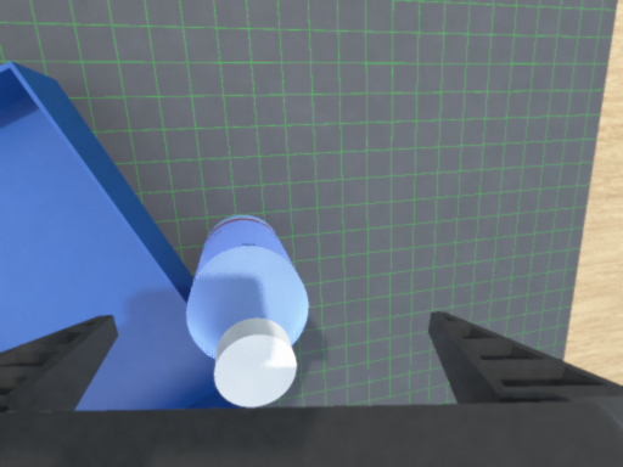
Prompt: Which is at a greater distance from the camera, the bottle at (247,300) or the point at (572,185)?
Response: The point at (572,185)

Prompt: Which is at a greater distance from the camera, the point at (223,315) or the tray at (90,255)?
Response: The tray at (90,255)

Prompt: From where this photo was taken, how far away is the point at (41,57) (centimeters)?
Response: ~22 centimeters

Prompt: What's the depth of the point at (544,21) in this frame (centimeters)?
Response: ~29 centimeters

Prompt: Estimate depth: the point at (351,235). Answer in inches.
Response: ~12 inches

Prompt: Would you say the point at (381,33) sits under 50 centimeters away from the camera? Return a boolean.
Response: True

